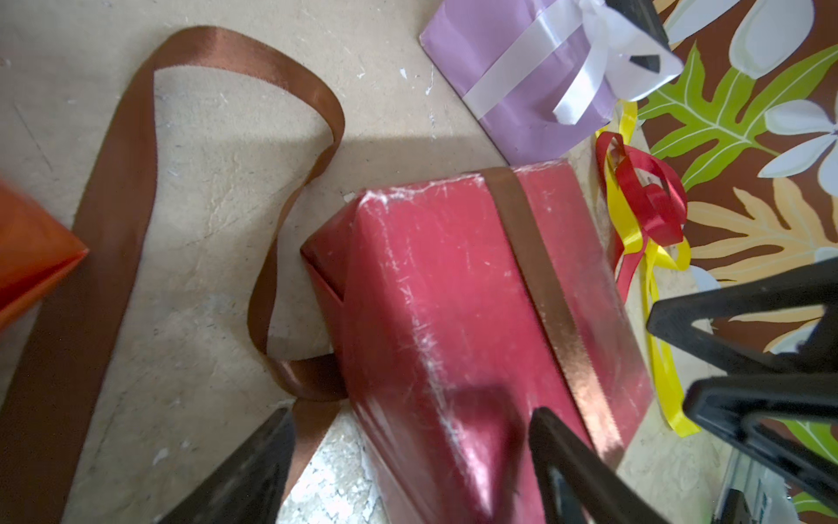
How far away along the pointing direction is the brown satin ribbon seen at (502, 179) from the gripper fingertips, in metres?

Around 0.06m to go.

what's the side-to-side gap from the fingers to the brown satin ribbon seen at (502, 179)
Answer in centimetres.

Close to 4cm right.

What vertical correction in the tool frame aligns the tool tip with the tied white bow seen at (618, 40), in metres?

You'd move 0.12m up.

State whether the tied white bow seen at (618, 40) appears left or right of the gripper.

Hmm, right.

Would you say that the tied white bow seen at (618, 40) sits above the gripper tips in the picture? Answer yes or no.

Yes.

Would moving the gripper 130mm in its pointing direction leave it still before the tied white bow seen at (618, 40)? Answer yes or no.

yes

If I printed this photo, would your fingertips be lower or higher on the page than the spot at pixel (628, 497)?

In the photo, the fingertips appear higher than the spot at pixel (628, 497).

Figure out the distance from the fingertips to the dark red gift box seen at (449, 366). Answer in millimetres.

That's about 24mm.

